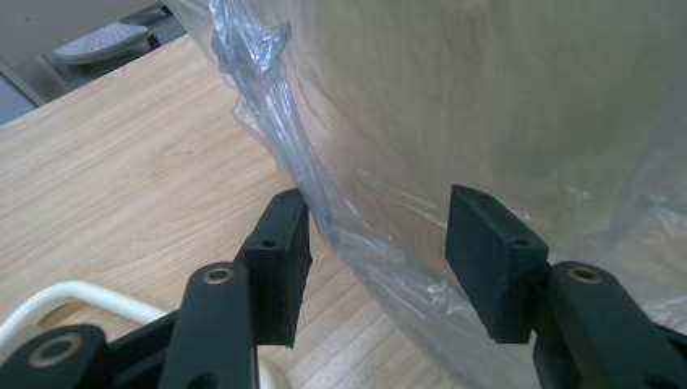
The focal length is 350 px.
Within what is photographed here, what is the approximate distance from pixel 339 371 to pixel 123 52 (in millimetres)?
2048

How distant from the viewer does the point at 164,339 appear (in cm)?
6.1

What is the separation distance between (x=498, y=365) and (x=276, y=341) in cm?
9.7

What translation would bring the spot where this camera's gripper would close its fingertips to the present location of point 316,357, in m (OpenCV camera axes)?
(-0.022, 0.066, 0.044)

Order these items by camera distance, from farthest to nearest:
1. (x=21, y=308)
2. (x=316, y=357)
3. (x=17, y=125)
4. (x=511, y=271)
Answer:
(x=17, y=125), (x=21, y=308), (x=316, y=357), (x=511, y=271)

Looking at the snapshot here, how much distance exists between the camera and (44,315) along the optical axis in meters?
0.185

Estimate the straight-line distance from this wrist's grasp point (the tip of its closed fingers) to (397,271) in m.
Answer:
0.059

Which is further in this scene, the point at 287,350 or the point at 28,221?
the point at 28,221

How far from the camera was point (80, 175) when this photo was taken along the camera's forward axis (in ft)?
0.867

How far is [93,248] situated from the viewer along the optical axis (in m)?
0.218

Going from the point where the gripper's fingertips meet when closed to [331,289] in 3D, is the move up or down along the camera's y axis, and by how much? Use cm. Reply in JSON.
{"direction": "down", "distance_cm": 4.0}

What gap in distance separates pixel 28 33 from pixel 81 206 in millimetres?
1244

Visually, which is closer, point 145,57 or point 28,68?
point 145,57

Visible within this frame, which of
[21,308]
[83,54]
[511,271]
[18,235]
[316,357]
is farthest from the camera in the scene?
[83,54]

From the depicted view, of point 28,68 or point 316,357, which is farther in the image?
point 28,68

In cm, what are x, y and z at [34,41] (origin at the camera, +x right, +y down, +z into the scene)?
(-96.6, -47.7, 109.0)

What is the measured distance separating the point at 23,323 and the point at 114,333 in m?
0.045

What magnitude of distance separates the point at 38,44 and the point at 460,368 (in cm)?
149.2

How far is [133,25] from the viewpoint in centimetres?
174.1

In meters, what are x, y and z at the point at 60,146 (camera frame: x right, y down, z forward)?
(-0.238, -0.040, 0.292)

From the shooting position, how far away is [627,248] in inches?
6.23

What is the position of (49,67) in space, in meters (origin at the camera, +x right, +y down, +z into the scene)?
(-1.280, -0.551, 1.513)

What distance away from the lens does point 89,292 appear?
18.0 centimetres

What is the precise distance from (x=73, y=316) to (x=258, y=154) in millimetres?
140

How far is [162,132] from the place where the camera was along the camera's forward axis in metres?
0.279

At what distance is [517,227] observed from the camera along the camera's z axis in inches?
3.02

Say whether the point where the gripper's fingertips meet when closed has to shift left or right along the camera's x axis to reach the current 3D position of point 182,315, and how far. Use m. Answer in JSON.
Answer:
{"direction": "left", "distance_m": 0.035}
